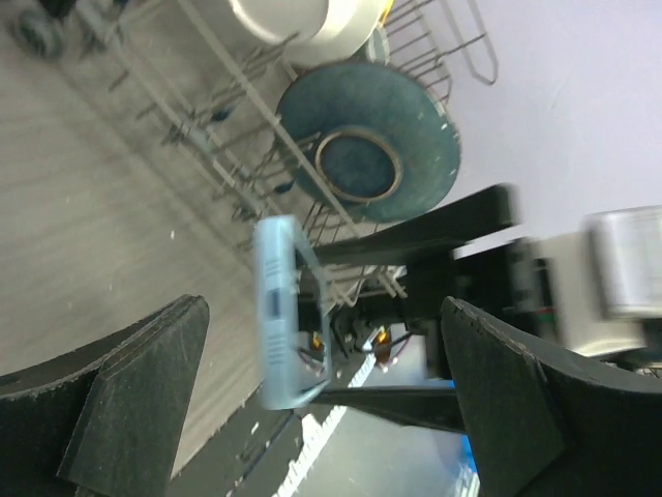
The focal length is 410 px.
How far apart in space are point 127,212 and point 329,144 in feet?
0.68

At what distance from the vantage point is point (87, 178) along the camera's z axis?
34.2 cm

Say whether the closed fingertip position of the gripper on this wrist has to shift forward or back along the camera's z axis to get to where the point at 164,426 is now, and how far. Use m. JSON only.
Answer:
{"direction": "back", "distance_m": 0.040}

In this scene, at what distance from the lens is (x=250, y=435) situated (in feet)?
1.41

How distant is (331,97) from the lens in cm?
39.5

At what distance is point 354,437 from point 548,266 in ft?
1.50

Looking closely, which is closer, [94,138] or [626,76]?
[94,138]

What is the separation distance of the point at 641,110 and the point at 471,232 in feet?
2.09

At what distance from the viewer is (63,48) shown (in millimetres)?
324

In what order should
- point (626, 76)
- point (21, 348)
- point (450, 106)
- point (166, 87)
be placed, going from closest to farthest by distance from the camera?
point (21, 348) → point (166, 87) → point (626, 76) → point (450, 106)

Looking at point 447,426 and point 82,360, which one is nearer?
point 82,360

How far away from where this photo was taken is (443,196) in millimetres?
452

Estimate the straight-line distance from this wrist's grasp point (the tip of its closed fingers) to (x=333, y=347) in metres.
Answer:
0.43

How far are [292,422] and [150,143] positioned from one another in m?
0.35

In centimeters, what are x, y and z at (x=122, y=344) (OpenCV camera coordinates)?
(-4.8, 2.1, 9.3)

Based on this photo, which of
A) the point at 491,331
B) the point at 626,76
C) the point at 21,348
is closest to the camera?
the point at 491,331

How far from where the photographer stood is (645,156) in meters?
0.66

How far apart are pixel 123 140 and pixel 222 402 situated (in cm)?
27.2

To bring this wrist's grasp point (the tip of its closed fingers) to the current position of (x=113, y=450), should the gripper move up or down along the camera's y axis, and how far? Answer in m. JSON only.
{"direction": "down", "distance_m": 0.023}

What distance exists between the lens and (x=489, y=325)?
0.353 feet

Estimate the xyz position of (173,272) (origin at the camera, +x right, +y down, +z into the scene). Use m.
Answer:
(-0.154, 0.021, 0.393)

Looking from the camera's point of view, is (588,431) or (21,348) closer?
(588,431)

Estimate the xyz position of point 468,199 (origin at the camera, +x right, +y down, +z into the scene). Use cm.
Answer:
(7.1, -2.7, 21.1)

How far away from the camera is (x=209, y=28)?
0.49m

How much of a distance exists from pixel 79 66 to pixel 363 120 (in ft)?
0.85

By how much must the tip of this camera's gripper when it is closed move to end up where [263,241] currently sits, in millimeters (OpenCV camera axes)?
(-22, -22, 4)

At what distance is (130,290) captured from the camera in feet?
1.17
